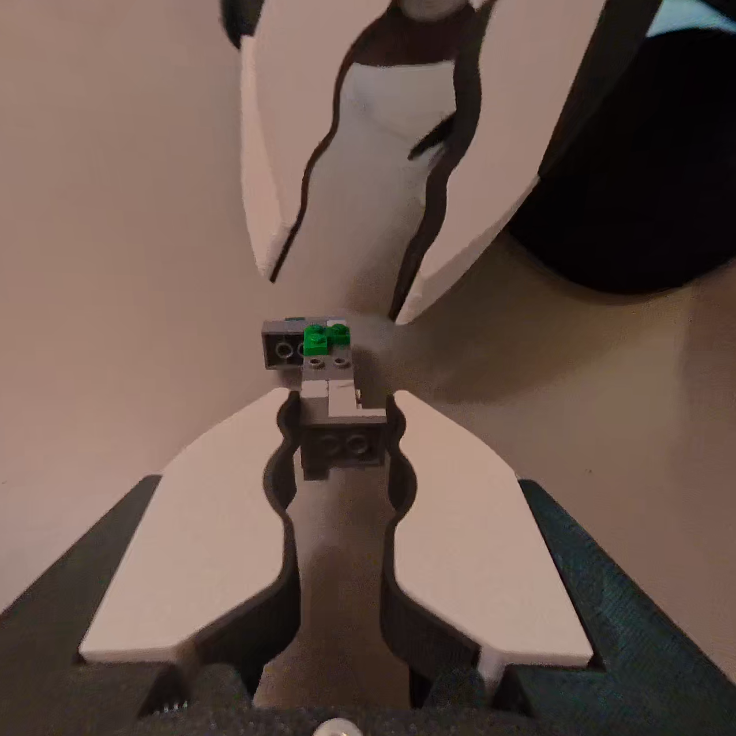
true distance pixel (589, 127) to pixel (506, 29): 14cm.
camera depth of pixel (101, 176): 25cm.
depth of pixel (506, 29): 13cm.
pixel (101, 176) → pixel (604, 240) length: 24cm.
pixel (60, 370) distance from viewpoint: 19cm.
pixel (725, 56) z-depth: 27cm.
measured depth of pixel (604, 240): 21cm.
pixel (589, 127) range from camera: 24cm.
